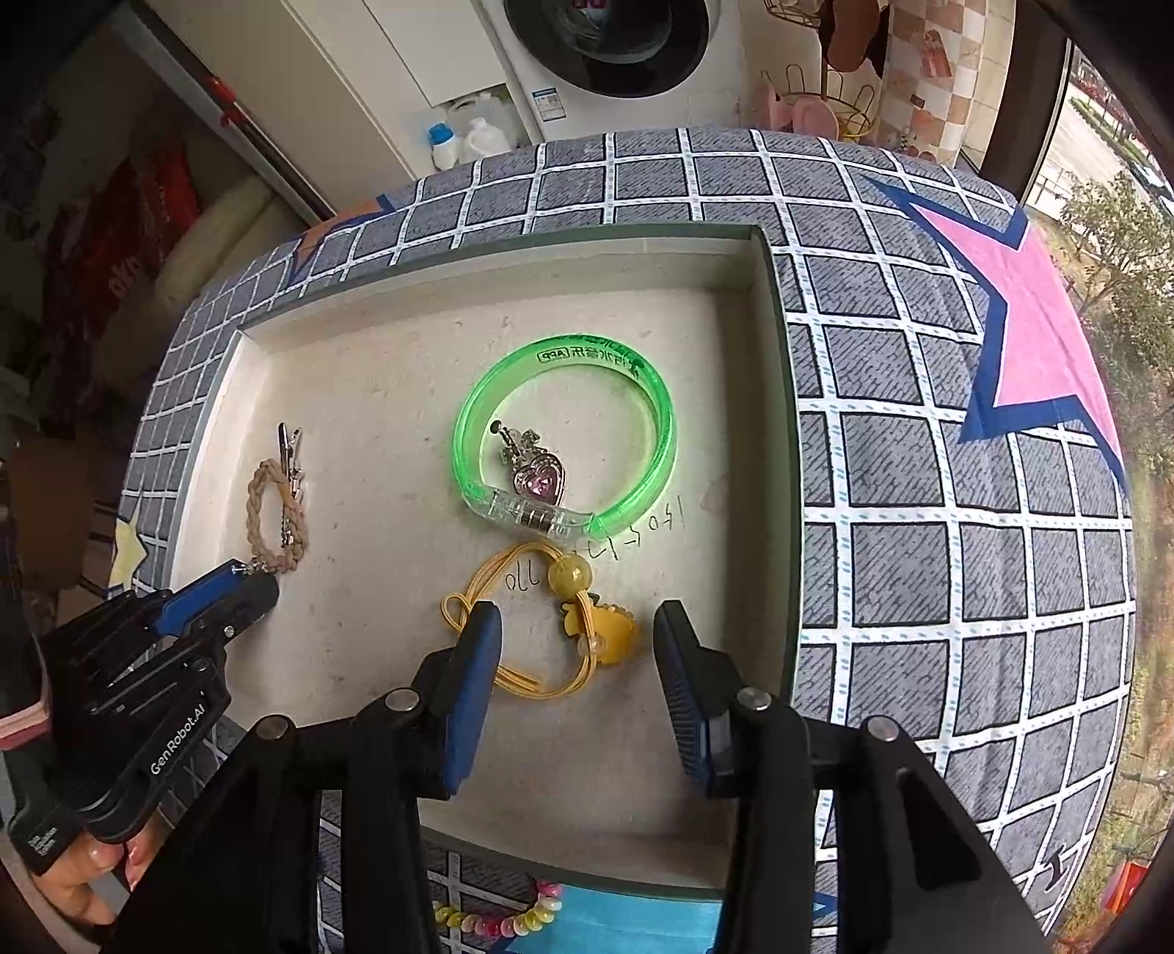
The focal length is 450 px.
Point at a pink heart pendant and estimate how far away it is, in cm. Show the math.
Pixel: (539, 478)
Endpoints: (509, 469), (551, 453)
Size in pixels = √((551 − 509)² + (469 − 453)²) = 45 px
Actual size ≈ 1.5 cm
Distance = focal length × actual size / size in pixels = 450 × 1.5 / 45 = 15.0 cm
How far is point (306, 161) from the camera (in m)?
0.660
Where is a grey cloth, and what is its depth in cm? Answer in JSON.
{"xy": [916, 478], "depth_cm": 12.1}
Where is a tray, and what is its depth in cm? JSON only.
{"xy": [513, 271], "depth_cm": 16.6}
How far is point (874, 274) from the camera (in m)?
0.144
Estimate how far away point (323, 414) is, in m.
0.198
